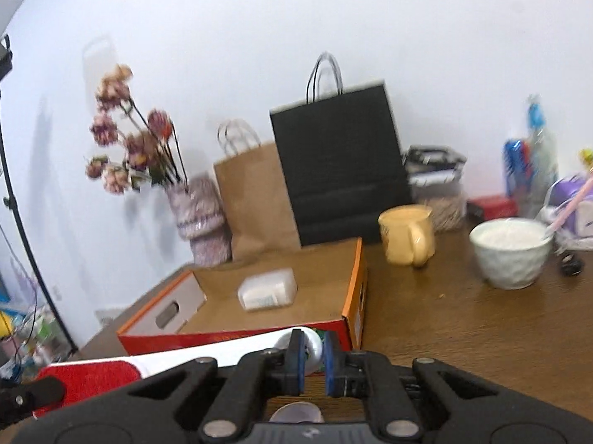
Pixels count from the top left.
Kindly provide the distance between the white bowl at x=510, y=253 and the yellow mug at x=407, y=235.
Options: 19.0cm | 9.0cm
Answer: 19.0cm
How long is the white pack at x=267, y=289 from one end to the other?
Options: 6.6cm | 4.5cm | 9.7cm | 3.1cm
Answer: 9.7cm
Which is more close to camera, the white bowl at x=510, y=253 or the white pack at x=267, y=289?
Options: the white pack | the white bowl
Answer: the white bowl
